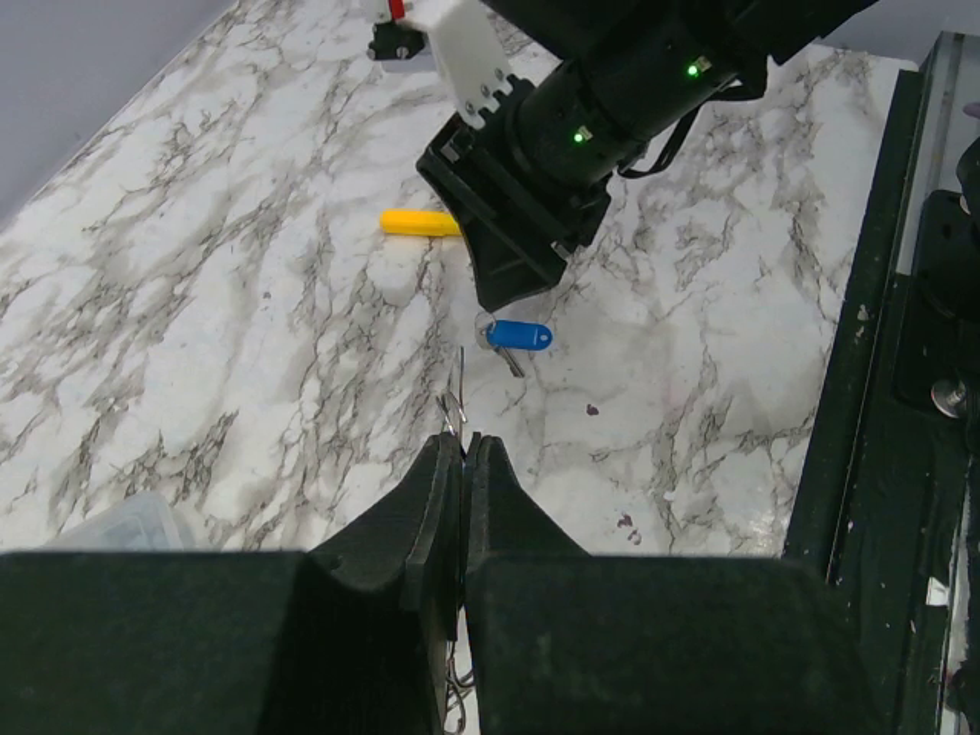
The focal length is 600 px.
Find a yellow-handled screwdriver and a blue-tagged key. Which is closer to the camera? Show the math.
Yellow-handled screwdriver: pixel (395, 221), depth ~ 49.3 cm
Blue-tagged key: pixel (509, 336), depth ~ 43.7 cm
Comparison: 43.7 < 49.3
Answer: blue-tagged key
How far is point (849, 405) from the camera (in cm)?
40.4
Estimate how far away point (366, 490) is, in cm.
40.1
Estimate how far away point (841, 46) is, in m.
0.596
